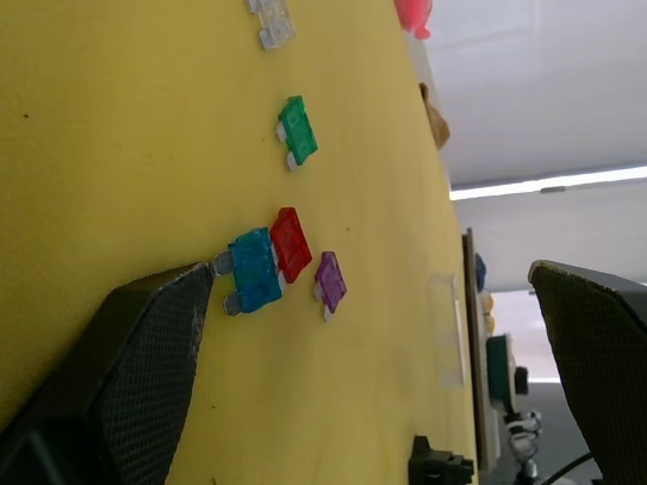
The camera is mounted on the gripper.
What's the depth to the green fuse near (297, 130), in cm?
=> 15.4 centimetres
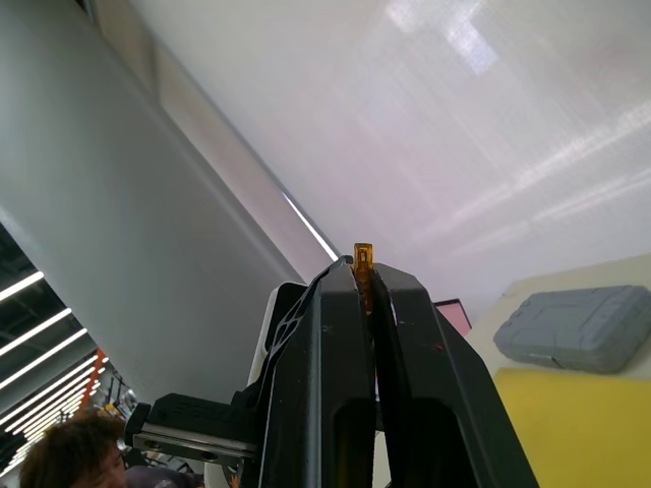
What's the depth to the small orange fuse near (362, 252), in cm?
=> 10.2 centimetres
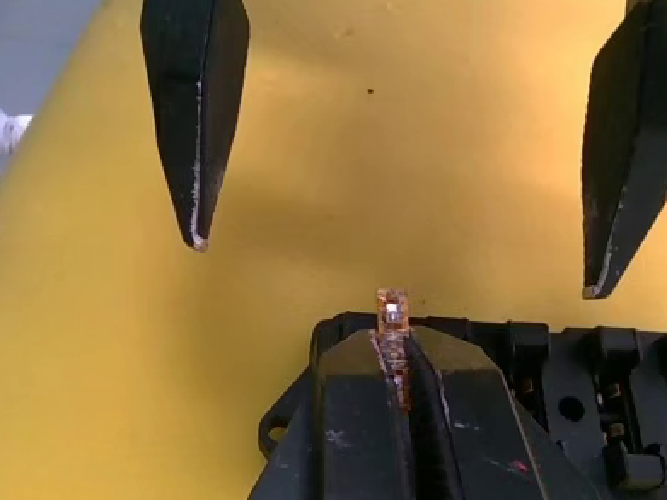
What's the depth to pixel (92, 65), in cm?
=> 20.5 centimetres
